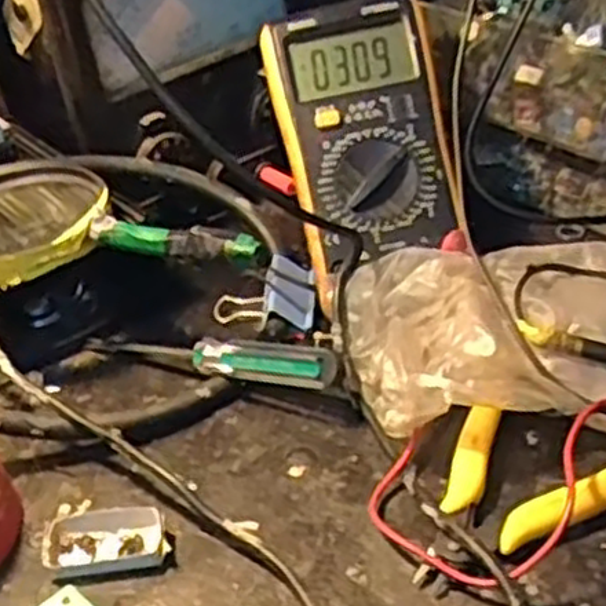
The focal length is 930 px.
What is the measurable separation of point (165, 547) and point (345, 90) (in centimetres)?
26.4

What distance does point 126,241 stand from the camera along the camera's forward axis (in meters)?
0.45

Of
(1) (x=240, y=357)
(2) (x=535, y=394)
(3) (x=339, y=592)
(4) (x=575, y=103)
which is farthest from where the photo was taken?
(4) (x=575, y=103)

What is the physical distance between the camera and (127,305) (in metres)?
0.53

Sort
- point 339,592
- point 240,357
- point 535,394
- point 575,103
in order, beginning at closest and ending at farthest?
point 339,592 → point 535,394 → point 240,357 → point 575,103

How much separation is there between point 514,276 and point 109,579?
22.9 centimetres

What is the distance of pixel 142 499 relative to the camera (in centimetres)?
40.7

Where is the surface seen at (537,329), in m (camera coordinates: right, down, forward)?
(0.101, 0.012, 0.417)

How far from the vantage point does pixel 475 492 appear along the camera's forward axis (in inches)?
14.92

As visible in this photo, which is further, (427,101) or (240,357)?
(427,101)

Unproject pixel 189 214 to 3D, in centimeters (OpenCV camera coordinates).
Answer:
(-7.3, -5.6, 59.4)

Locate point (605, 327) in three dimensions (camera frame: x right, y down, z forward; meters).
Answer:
(0.130, 0.011, 0.421)

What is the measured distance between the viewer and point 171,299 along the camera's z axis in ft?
1.76

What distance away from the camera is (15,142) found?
0.56 meters

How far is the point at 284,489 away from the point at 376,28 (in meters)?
0.26

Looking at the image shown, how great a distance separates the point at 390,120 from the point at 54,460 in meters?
0.25

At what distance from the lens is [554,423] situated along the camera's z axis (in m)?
0.40

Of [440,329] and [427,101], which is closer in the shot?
[440,329]

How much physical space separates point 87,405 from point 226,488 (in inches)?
3.89

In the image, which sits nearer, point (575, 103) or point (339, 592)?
point (339, 592)

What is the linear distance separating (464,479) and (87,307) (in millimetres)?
247

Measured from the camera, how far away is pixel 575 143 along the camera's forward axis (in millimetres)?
507

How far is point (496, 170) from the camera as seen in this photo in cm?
58.3
